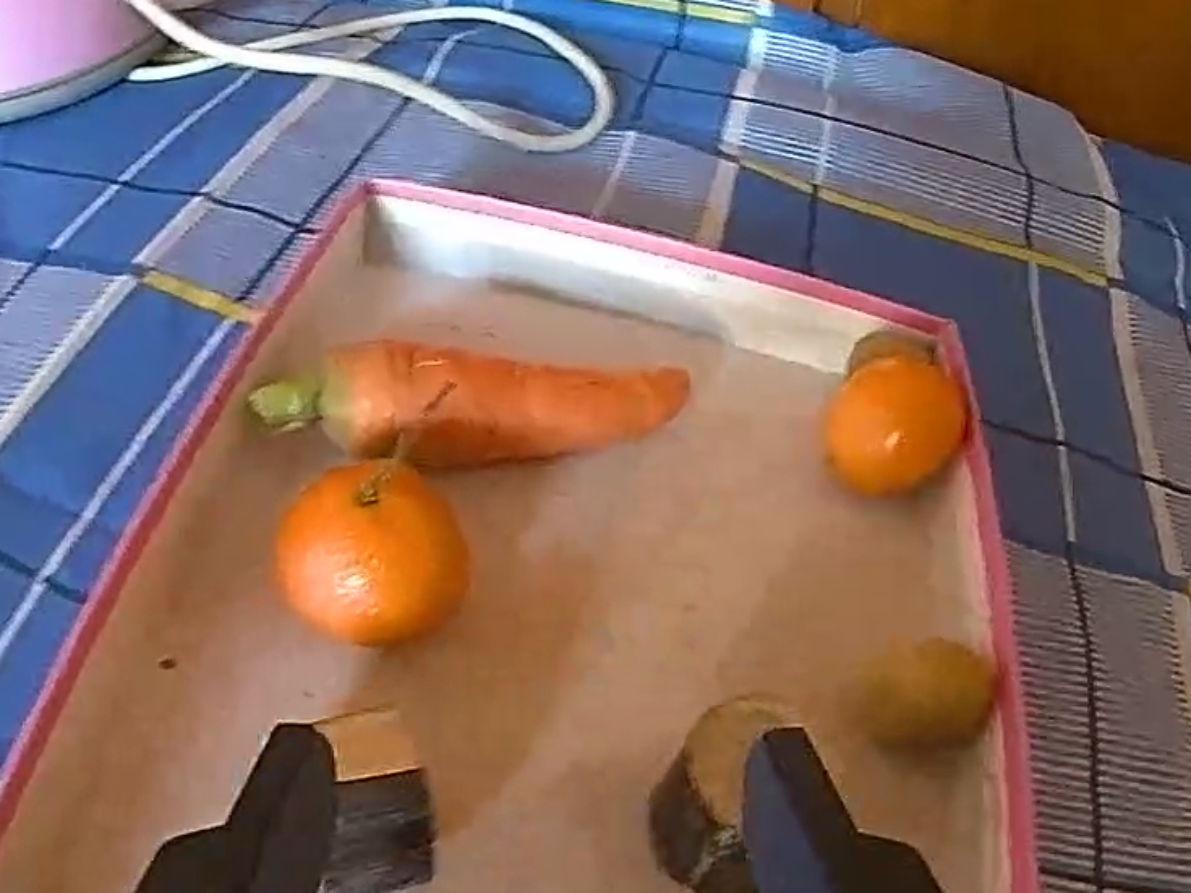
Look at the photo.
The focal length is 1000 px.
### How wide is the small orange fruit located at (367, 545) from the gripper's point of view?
3.9cm

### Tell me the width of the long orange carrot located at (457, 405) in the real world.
2.7cm

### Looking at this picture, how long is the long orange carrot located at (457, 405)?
10.4cm

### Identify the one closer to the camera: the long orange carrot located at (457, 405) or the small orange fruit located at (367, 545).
The small orange fruit

